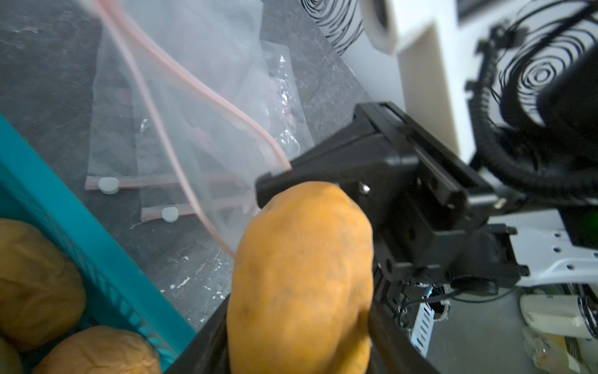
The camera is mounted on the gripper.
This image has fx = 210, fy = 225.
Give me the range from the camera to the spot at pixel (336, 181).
The spot at pixel (336, 181) appears at a camera distance of 4.5 in.
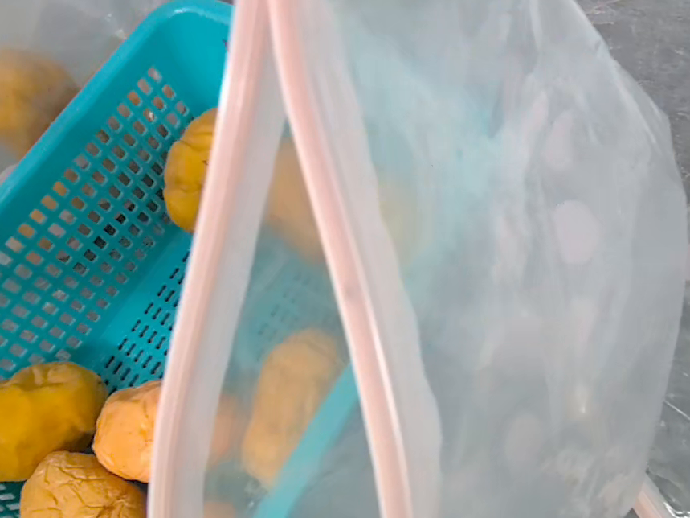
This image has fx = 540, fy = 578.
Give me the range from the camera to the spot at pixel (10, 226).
The spot at pixel (10, 226) appears at a camera distance of 14.0 in.
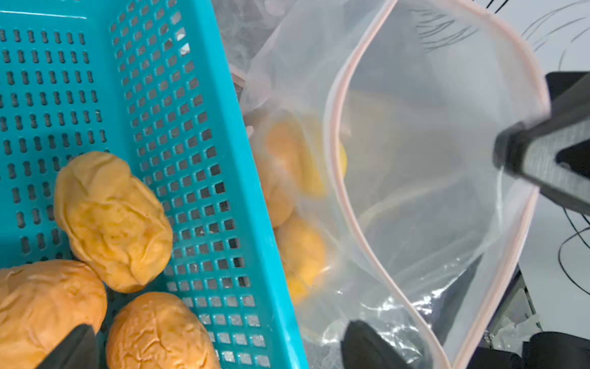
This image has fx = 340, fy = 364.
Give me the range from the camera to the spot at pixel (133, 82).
The spot at pixel (133, 82) appears at a camera distance of 9.0 in.
